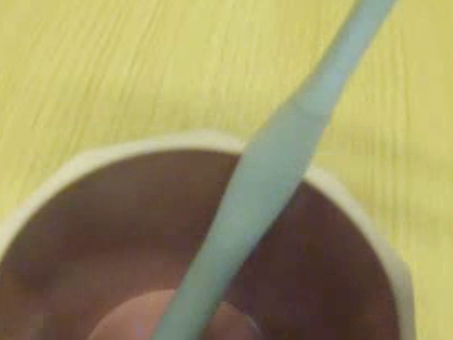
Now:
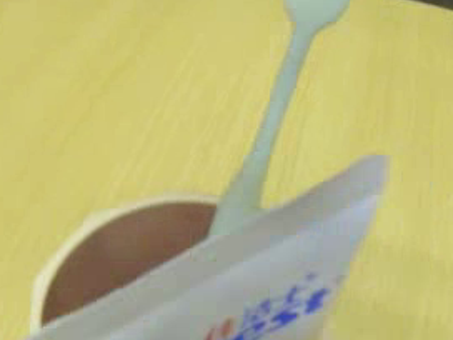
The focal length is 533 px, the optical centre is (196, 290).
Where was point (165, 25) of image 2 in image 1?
out of view
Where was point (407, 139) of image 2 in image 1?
[15, 2]
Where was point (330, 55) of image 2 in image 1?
out of view
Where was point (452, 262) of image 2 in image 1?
[17, 120]
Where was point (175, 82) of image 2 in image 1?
out of view
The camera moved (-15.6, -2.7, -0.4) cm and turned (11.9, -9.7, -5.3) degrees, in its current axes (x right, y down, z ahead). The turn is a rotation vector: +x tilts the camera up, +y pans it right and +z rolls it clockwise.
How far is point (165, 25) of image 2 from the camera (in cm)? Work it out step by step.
Same point in image 1: out of view, so can't triangulate
Depth by eye ≈ 33.5 cm
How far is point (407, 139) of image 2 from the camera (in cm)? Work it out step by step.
Same point in image 1: (15, 2)
Lens distortion: too large to triangulate
Depth by eye ≈ 27.3 cm
